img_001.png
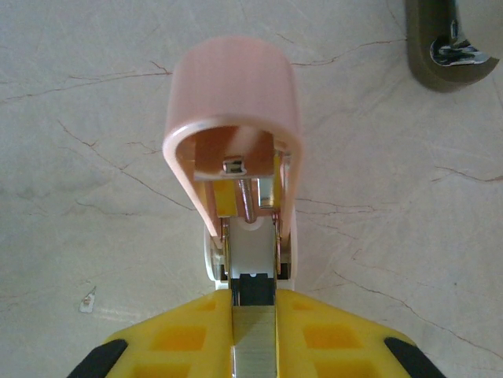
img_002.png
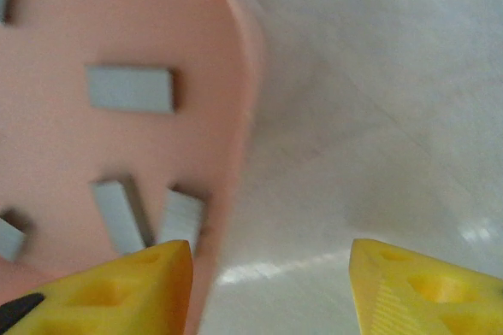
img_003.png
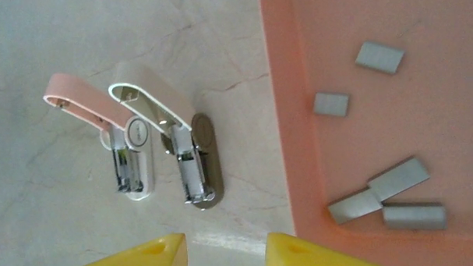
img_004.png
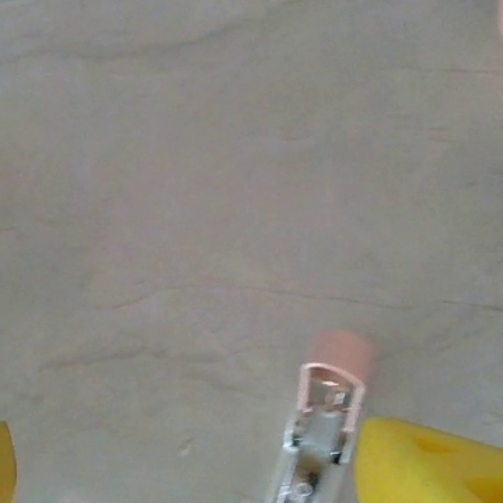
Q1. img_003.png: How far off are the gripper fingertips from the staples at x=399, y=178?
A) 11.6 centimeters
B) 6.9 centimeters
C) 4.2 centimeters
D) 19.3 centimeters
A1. A)

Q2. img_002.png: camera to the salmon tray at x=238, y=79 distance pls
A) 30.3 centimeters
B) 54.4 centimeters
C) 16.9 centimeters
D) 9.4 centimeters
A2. D)

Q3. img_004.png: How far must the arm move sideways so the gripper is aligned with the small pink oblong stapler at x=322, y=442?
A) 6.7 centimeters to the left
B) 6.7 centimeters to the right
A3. B)

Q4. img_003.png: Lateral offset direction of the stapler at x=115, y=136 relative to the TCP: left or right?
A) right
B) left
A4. B)

